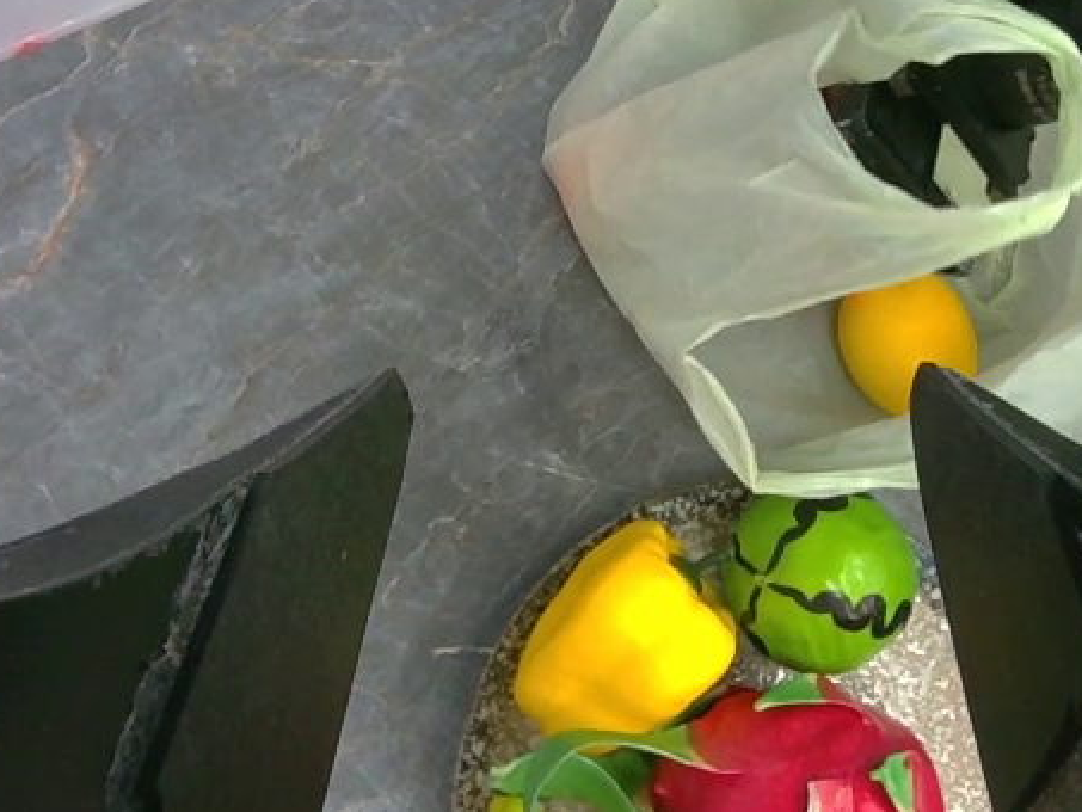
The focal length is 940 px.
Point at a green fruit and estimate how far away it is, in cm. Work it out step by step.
Pixel: (822, 571)
Edges: (724, 586), (918, 582)
Apparent span = √((918 - 724)² + (586 - 582)²) = 194 px
Actual span ≈ 8.1 cm
Depth = focal length · actual span / apparent span = 940 · 8.1 / 194 = 39.2 cm
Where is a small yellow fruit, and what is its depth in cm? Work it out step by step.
Pixel: (906, 325)
Edges: (847, 369), (966, 310)
Apparent span = √((966 - 847)² + (369 - 310)²) = 133 px
Actual span ≈ 6.8 cm
Depth = focal length · actual span / apparent span = 940 · 6.8 / 133 = 48.1 cm
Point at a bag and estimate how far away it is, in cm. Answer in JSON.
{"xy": [727, 213], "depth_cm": 34.7}
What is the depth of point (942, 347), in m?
0.47
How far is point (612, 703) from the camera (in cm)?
35.9
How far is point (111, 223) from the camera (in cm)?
45.3
